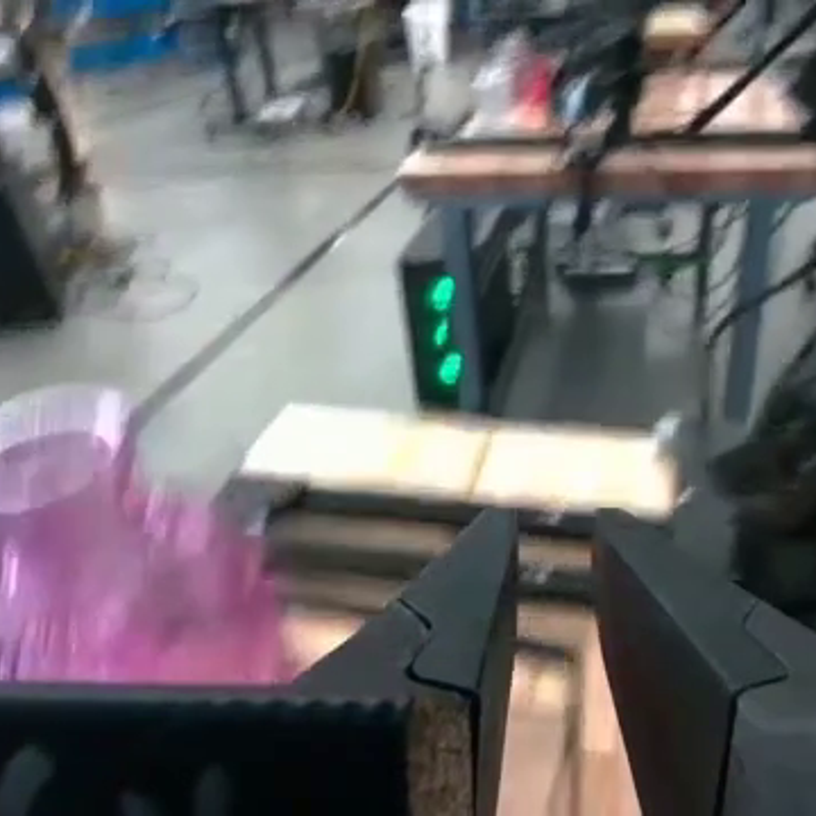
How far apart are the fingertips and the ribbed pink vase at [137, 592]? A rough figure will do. About 8 cm
